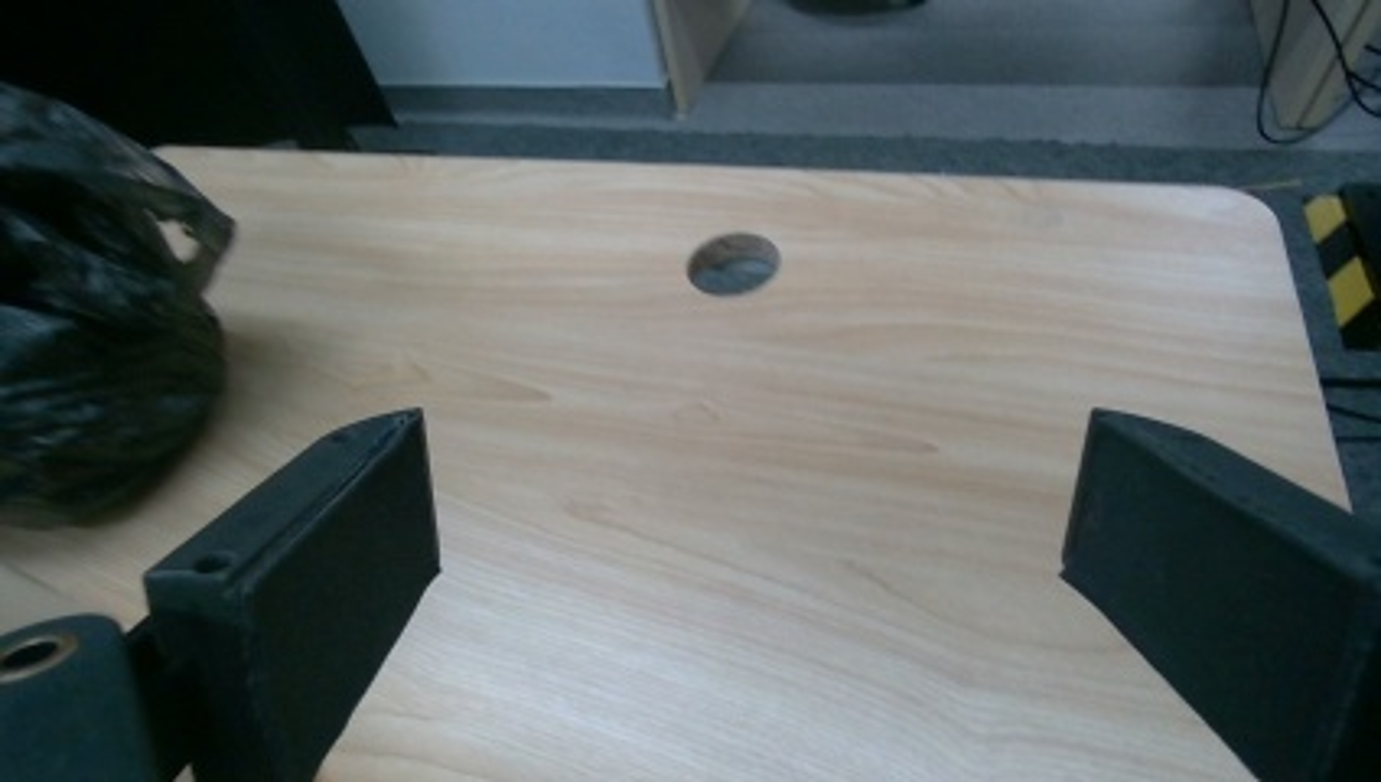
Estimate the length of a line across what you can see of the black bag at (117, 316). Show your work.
Real size ≈ 17.5 cm
Edge pixels: (117, 135), (117, 500)
Apparent size = 500 - 135 = 365 px
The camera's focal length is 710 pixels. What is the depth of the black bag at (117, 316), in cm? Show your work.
Distance = focal length · real size / apparent size = 710 · 17.5 / 365 = 34.0 cm
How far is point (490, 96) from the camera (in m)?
1.751
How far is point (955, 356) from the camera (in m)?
0.311
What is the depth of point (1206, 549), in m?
0.072
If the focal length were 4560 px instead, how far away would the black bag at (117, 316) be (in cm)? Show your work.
Distance = focal length · real size / apparent size = 4560 · 17.5 / 365 = 218.6 cm
